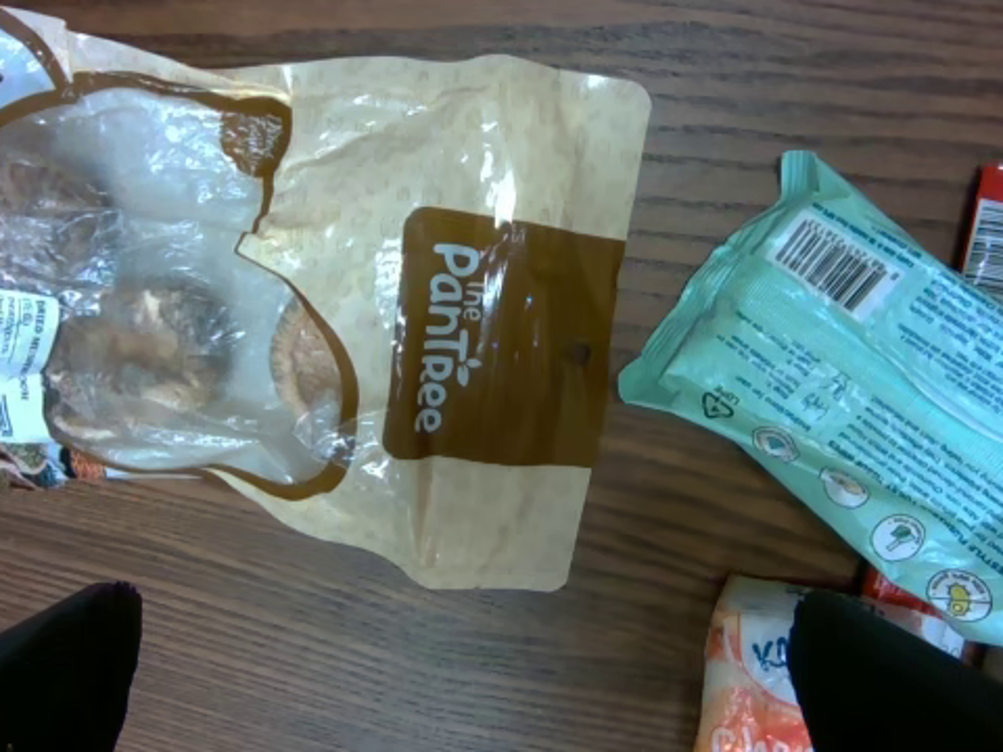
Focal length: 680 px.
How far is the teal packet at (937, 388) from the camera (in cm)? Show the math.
Actual size ≈ 6.6 cm
Edges: (837, 529), (999, 303)
Apparent size = √((999 − 837)² + (529 − 303)²) = 278 px
Distance = focal length × actual size ÷ apparent size = 680 × 6.6 ÷ 278 = 16.1 cm
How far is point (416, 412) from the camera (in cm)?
18.8
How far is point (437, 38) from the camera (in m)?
0.196
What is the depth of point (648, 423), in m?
0.206
